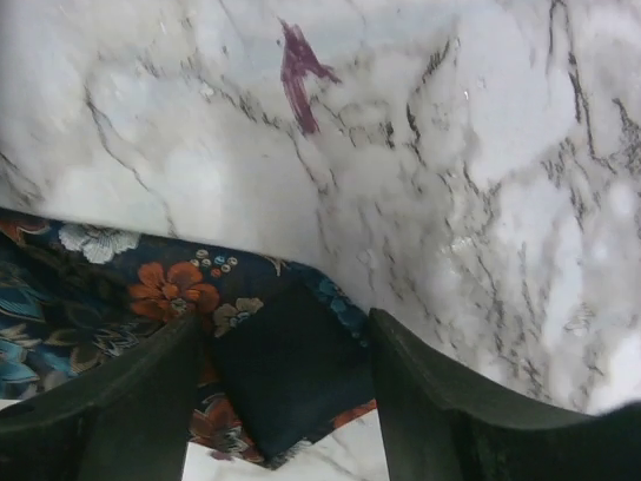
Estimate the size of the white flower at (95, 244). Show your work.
True size ≈ 2.3 cm
Endpoints: (60, 240), (130, 249)
Size in pixels = √((130 - 60)² + (249 - 240)²) = 71 px
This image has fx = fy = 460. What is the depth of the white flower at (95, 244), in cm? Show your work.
Distance from the camera = focal length × true size / size in pixels = 460 × 2.3 / 71 = 14.9 cm
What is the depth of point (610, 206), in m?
0.126
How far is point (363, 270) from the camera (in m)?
0.144
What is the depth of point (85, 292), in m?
0.150
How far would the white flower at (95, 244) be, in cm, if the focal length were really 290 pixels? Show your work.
Distance from the camera = focal length × true size / size in pixels = 290 × 2.3 / 71 = 9.4 cm
